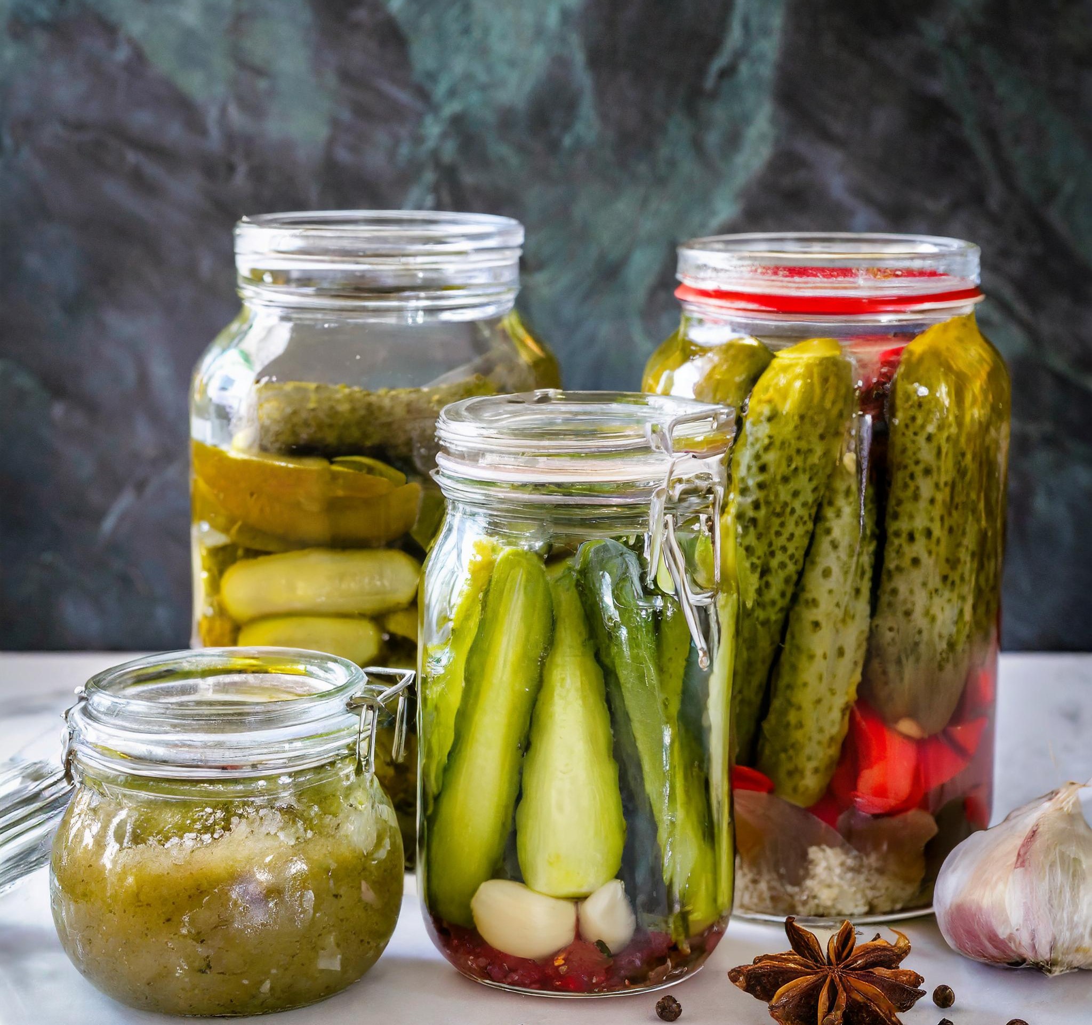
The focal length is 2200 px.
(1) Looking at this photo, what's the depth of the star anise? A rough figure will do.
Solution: 498 mm
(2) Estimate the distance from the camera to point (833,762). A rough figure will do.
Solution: 545 mm
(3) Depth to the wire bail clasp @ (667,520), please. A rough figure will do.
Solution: 497 mm
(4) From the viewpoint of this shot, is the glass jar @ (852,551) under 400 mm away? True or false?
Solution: False
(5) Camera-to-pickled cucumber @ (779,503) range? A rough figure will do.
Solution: 535 mm
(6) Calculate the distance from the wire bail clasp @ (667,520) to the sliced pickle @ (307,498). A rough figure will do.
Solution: 109 mm
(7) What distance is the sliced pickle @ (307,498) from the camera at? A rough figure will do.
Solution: 560 mm
